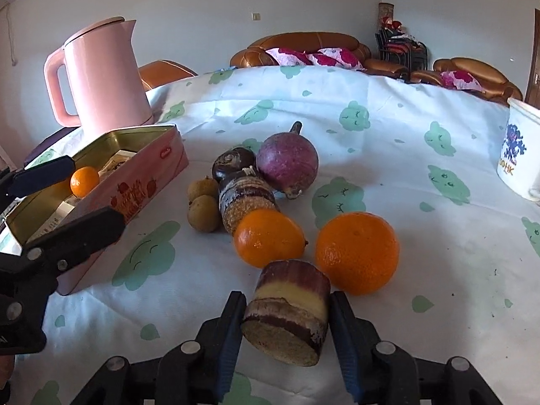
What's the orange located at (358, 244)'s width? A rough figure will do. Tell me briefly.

Approximately 0.05 m.

